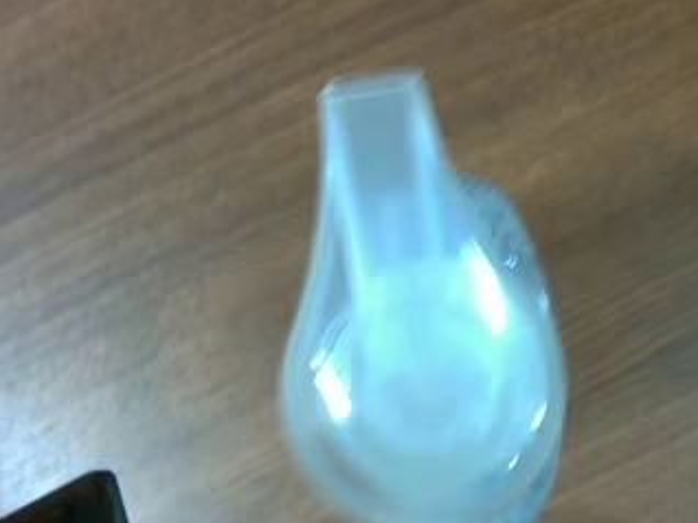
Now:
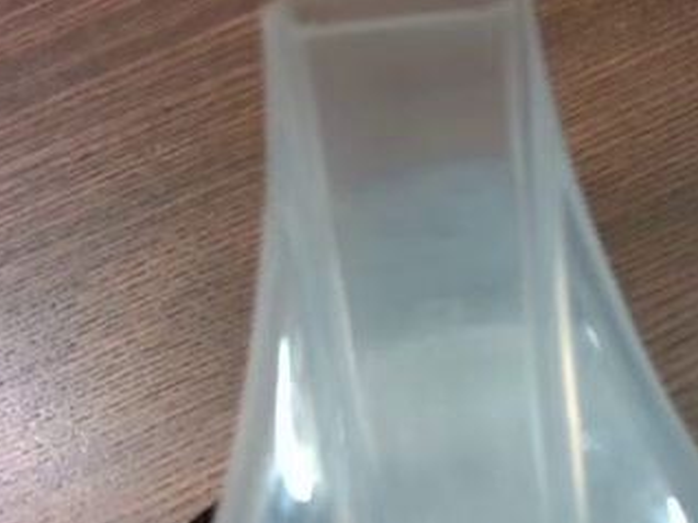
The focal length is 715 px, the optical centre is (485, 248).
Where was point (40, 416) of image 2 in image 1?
[131, 408]
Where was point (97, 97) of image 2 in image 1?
[172, 160]
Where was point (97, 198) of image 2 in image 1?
[173, 237]
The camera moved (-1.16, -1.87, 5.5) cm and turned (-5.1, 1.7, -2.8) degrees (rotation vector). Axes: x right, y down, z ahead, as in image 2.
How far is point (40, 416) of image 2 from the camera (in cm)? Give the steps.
In image 1: (131, 408)
Lens distortion: small
Corrected for the turn = (131, 408) rotated by (5.1, -1.7, 2.8) degrees = (104, 326)
Shift in y = 326 - 416 = -90 px
Pixels from centre = 326 - 248 = 78 px
Depth = (focal length · move down - pixels from centre · move ahead) / shift = (715 · (-1.87) - 78 · 5.5) / (-90) = (-1337.05 - 429) / (-90) = -1766.05 / (-90) = 19.6 cm
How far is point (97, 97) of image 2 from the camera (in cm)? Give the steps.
In image 1: (172, 160)
Lens distortion: small
Corrected for the turn = (172, 160) rotated by (5.1, -1.7, 2.8) degrees = (147, 77)
Shift in x = 147 - 97 = 50 px
Pixels from centre = 147 - 485 = -338 px
Depth = (focal length · move right - pixels from centre · move ahead) / shift = (715 · (-1.16) - (-338) · 5.5) / 50 = (-829.4 - (-1859)) / 50 = 1029.6 / 50 = 20.6 cm
